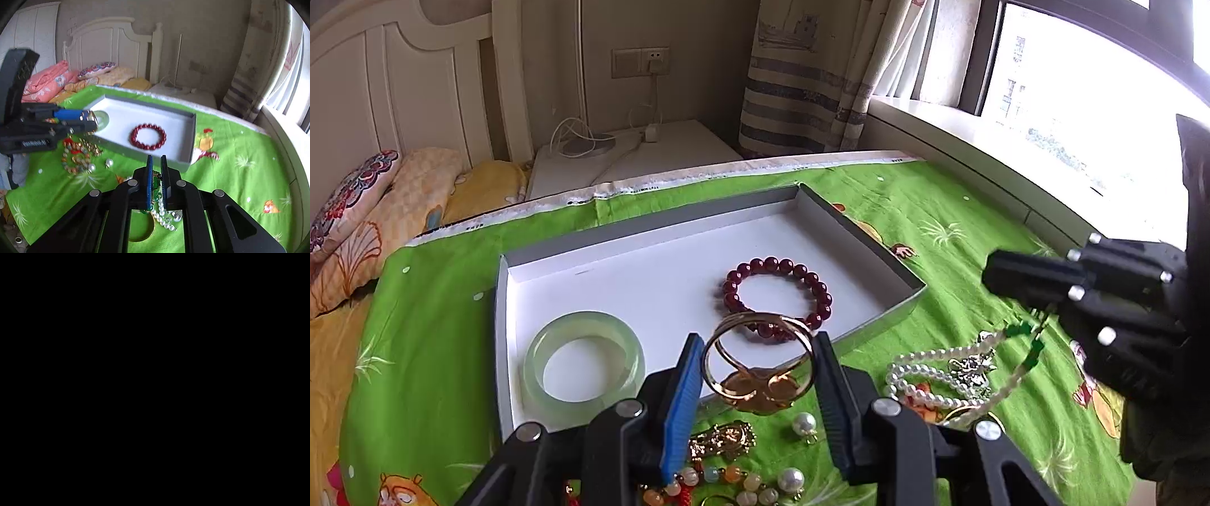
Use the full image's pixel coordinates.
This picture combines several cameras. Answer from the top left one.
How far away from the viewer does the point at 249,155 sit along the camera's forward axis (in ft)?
0.793

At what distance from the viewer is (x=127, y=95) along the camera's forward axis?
434 mm

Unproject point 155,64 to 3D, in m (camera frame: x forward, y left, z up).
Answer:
(0.980, -0.004, 0.544)

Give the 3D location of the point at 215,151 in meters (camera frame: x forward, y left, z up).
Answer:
(0.248, -0.138, -0.056)

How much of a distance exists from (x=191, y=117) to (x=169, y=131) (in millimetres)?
79

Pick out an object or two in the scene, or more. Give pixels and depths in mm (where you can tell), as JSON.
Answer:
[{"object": "green cloth", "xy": [244, 177], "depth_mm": 191}, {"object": "green bead strand", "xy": [156, 184]}, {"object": "pearl necklace", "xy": [162, 214]}]

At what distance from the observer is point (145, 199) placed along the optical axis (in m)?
0.062

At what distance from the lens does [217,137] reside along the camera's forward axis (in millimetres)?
289

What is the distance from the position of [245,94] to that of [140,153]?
732 mm

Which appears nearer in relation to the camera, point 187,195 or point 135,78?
point 187,195

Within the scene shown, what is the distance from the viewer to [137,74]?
1104 mm

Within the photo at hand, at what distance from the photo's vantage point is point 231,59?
752 millimetres

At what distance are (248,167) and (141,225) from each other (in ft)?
0.841

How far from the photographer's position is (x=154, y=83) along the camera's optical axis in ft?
3.558

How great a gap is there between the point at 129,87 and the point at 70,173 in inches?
33.13

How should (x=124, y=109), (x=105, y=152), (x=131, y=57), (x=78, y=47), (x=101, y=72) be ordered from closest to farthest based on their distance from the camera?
(x=105, y=152) → (x=124, y=109) → (x=101, y=72) → (x=131, y=57) → (x=78, y=47)

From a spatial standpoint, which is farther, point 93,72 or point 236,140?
point 93,72

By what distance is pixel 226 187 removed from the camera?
0.578 feet
